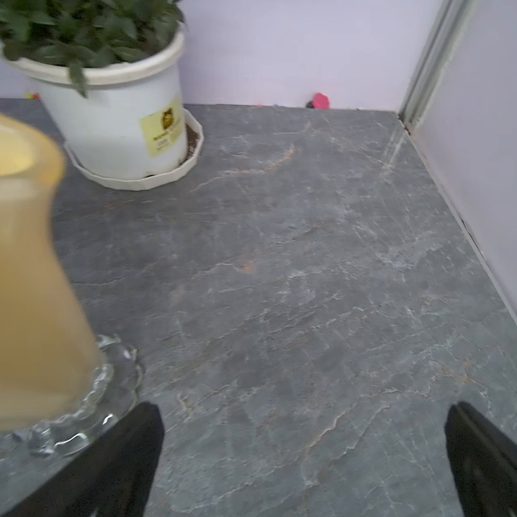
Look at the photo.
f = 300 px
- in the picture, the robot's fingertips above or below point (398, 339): below
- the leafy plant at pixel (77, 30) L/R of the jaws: left
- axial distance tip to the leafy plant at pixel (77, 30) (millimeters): 240
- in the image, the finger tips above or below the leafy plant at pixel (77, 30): below
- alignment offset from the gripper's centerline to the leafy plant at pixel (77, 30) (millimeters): 192 to the left, 130 up
